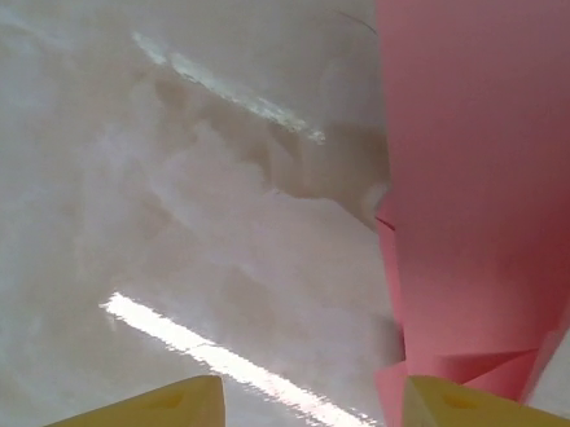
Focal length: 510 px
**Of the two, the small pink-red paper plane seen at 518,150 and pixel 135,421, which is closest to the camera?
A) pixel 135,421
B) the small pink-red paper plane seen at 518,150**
A

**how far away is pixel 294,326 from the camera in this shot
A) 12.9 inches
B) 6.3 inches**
B

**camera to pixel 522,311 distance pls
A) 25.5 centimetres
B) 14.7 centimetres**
B

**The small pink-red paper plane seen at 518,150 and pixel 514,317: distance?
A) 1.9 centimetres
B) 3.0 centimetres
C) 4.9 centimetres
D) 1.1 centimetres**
C

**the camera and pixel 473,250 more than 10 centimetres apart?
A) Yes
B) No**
A

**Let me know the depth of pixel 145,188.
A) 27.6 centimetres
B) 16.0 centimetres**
B

